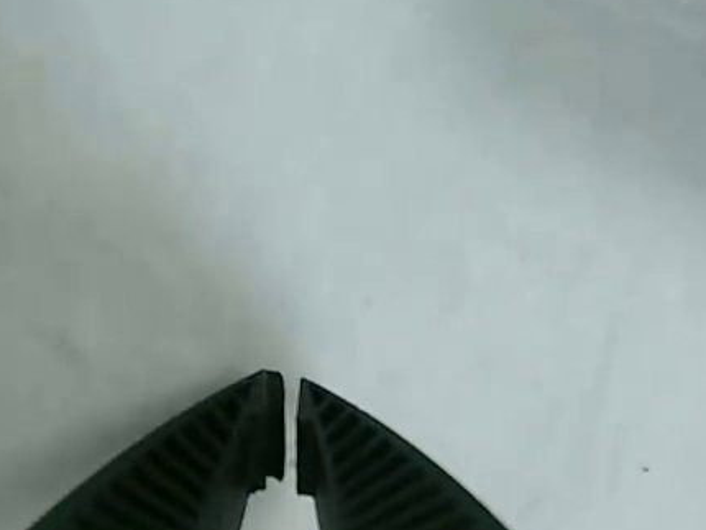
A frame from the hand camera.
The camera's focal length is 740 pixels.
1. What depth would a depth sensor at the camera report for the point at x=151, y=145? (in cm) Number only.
12.4
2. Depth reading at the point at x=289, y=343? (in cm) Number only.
12.9
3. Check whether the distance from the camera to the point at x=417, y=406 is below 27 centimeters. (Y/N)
Y.
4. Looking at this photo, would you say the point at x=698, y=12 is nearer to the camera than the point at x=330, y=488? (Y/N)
N.
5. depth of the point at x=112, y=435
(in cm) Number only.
12.3
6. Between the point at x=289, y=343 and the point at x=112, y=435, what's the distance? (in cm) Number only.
3.4
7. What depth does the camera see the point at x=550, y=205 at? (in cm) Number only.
13.8
